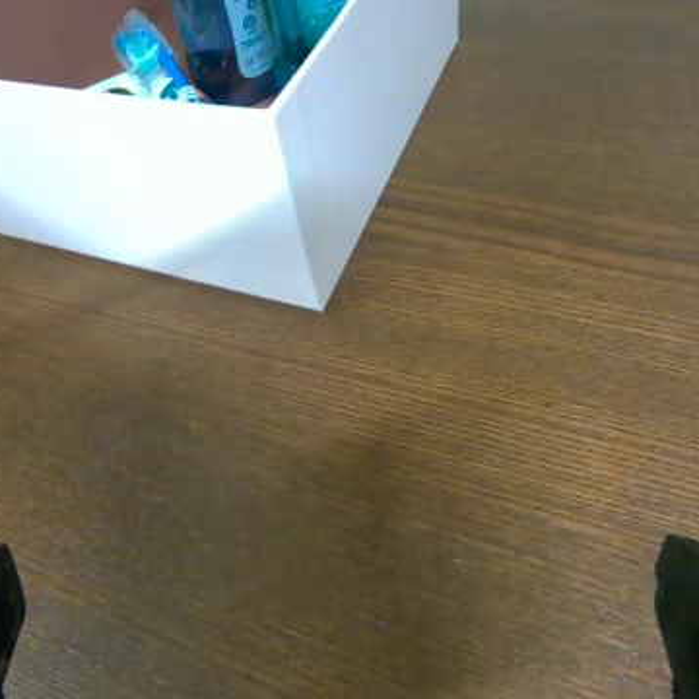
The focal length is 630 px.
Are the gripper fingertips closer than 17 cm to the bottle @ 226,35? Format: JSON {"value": false}
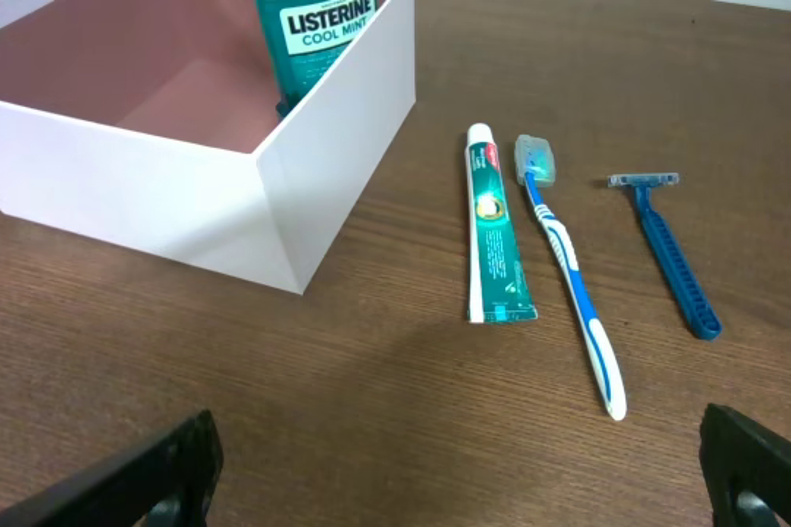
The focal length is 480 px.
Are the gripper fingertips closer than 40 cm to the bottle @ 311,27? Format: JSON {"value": true}
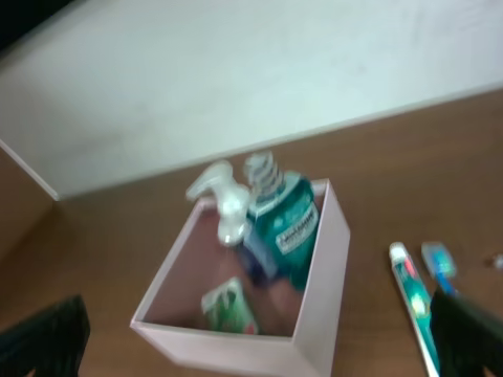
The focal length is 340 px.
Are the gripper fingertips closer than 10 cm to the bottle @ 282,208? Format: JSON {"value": false}
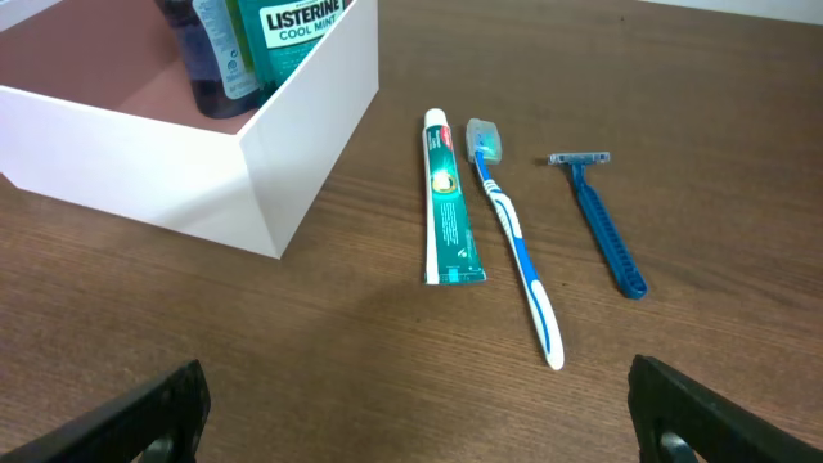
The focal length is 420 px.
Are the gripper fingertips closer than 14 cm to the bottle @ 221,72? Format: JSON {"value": false}
